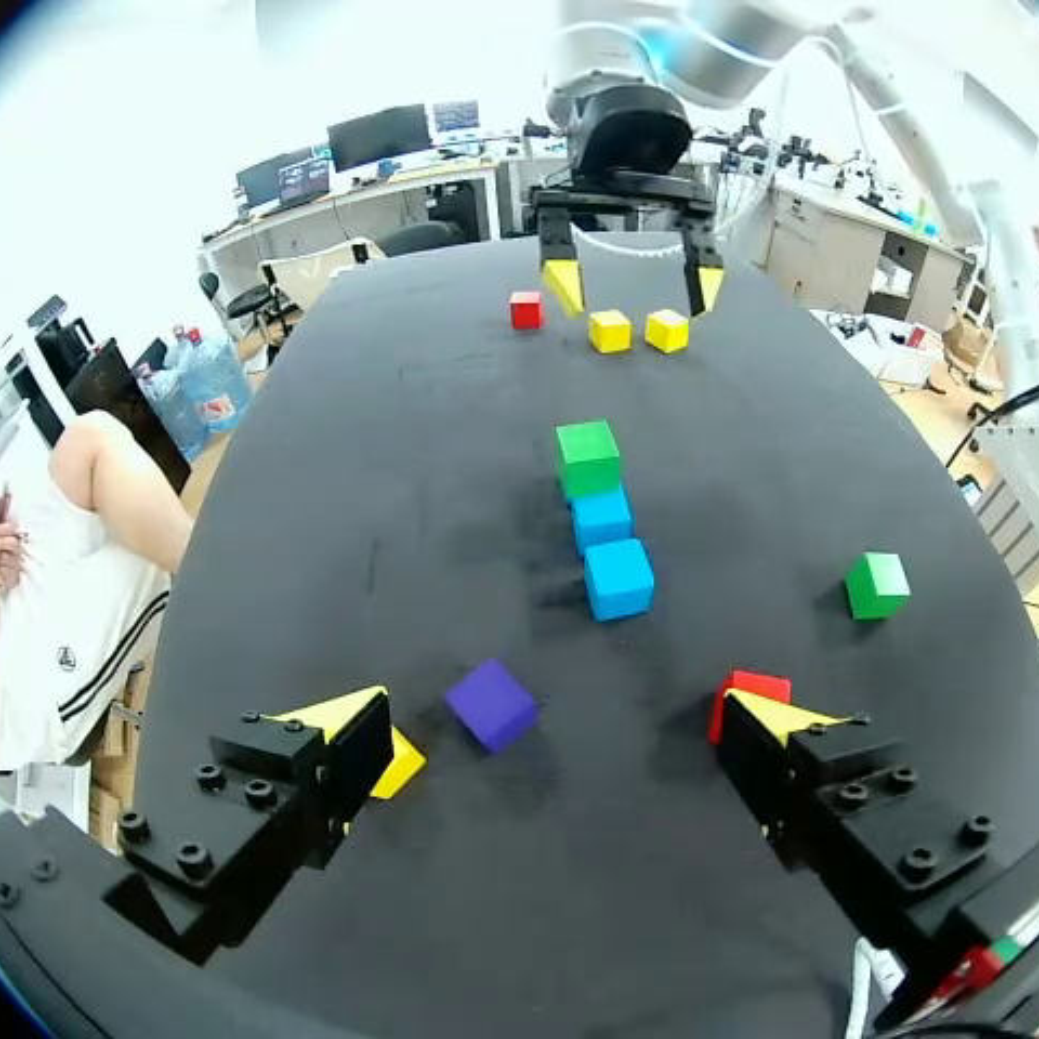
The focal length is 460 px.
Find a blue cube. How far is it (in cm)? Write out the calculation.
Pixel: (615, 568)
Opposite edges: (612, 544), (627, 616)
Apparent size = √((627 - 612)² + (616 - 544)²) = 74 px
Real size ≈ 4.0 cm
Distance from the camera = focal length × real size / apparent size = 460 × 4.0 / 74 = 24.9 cm
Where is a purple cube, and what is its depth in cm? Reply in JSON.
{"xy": [496, 708], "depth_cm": 19.0}
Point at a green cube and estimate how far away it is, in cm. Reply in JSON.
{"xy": [875, 583], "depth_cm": 21.7}
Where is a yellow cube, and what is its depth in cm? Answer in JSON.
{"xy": [611, 334], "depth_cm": 39.6}
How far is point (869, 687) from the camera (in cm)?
20.8
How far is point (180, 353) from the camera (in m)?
1.380
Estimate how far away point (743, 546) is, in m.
0.273
